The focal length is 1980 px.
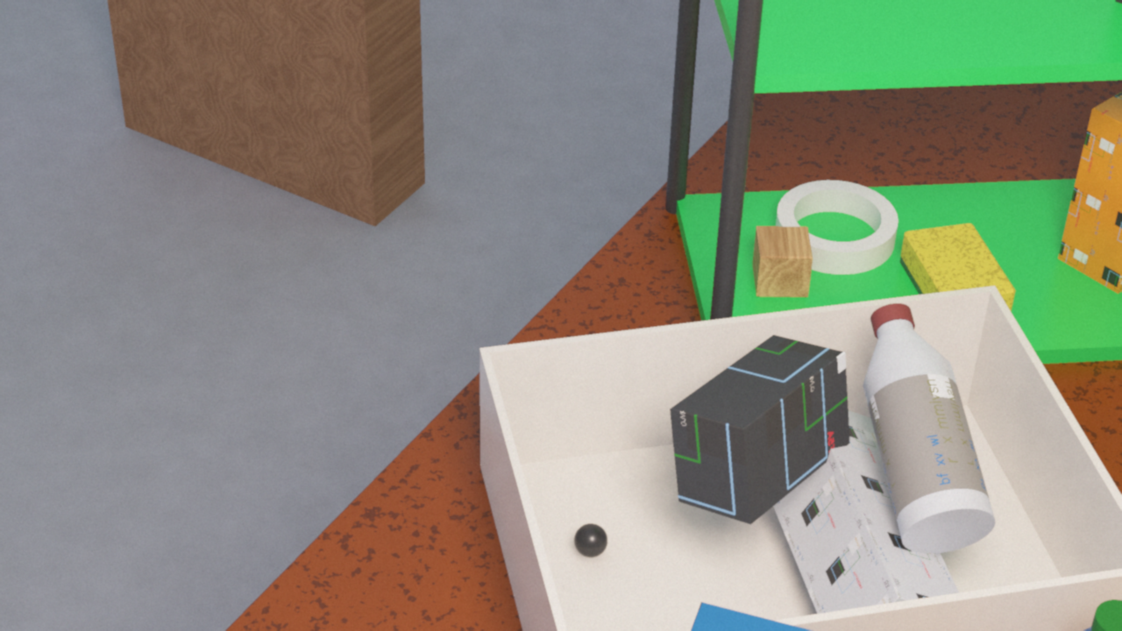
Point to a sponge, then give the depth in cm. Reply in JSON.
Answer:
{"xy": [952, 261], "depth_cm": 165.4}

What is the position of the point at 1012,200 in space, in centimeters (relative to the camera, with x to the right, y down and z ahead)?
(40.6, -10.4, 178.0)

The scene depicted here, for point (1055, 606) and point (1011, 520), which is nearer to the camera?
point (1055, 606)

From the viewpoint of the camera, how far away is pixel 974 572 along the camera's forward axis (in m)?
1.444

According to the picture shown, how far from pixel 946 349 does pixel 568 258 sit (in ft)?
5.465

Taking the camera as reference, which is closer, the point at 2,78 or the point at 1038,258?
the point at 1038,258

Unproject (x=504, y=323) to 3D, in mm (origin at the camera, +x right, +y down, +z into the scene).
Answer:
(-87, 13, 3046)

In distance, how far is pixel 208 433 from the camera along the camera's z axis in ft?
9.327

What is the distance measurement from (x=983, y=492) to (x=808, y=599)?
0.531 feet

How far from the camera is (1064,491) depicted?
1.418 metres

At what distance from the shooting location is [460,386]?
293.3 centimetres

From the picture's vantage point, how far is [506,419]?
1.388 meters

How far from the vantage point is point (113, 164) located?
334.8 centimetres

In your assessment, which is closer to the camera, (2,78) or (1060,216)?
(1060,216)

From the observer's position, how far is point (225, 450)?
2816 millimetres

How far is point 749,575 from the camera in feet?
4.715

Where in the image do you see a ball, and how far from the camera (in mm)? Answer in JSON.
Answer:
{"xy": [591, 540], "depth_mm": 1431}

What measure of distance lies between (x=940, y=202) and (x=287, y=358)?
1424 millimetres

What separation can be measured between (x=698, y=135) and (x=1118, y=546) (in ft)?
7.102
